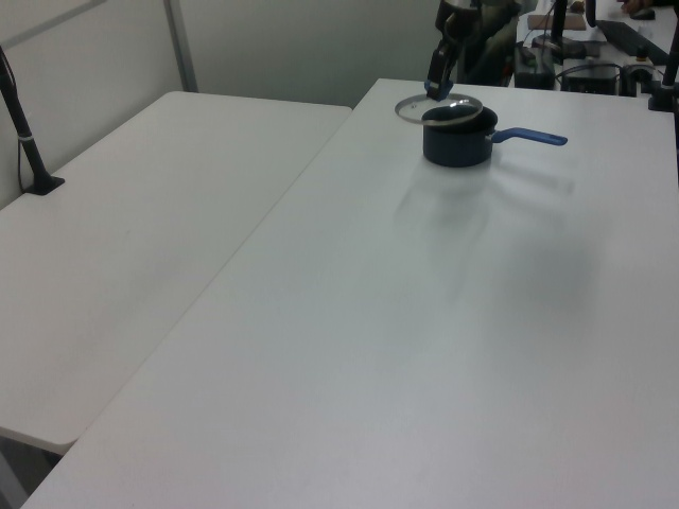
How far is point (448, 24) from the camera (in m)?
1.137
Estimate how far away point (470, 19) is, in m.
1.127
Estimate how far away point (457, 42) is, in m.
1.195
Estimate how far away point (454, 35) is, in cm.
114.4
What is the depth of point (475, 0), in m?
1.095
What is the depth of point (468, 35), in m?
1.150
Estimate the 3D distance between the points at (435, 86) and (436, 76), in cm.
3.0
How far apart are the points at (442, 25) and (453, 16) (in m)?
0.025
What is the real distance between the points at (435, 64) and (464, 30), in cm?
7.4
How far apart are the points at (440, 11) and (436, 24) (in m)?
0.027
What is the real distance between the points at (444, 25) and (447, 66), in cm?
7.5
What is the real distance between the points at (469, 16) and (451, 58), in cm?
8.4
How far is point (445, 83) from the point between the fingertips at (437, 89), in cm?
3.1
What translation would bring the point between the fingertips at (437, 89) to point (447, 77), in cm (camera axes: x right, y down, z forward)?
2.0, -2.6, 1.1
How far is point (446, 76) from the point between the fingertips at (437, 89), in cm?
3.5
